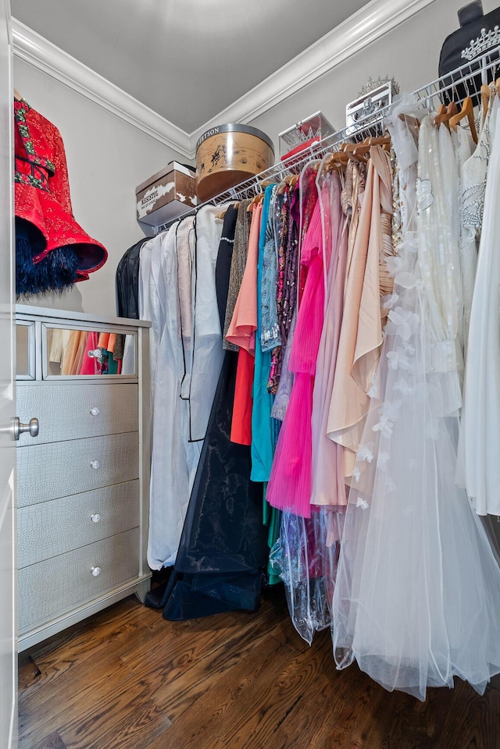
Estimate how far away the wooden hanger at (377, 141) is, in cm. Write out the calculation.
Edge pixels: (368, 144), (390, 139)
Actual span ≈ 6.5 cm
Apparent span = √((390 - 368)² + (144 - 139)²) = 23 px
Focal length ≈ 370 px
Distance = focal length · actual span / apparent span = 370 · 6.5 / 23 = 104.6 cm
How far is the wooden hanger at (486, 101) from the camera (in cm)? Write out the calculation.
Edge pixels: (485, 84), (485, 117)
Actual span ≈ 7.7 cm
Apparent span = 117 - 84 = 33 px
Distance = focal length · actual span / apparent span = 370 · 7.7 / 33 = 86.3 cm
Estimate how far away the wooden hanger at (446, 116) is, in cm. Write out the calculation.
Edge pixels: (453, 102), (437, 126)
Actual span ≈ 7.3 cm
Apparent span = √((453 - 437)² + (126 - 102)²) = 29 px
Distance = focal length · actual span / apparent span = 370 · 7.3 / 29 = 93.1 cm
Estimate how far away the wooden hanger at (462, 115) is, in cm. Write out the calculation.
Edge pixels: (468, 97), (475, 144)
Actual span ≈ 11.8 cm
Apparent span = √((475 - 468)² + (144 - 97)²) = 48 px
Distance = focal length · actual span / apparent span = 370 · 11.8 / 48 = 91.0 cm
